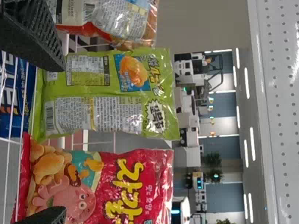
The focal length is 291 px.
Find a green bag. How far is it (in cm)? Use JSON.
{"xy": [106, 95], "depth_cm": 43.4}
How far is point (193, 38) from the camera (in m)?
2.325
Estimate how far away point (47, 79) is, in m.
0.438
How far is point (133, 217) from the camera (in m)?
0.412
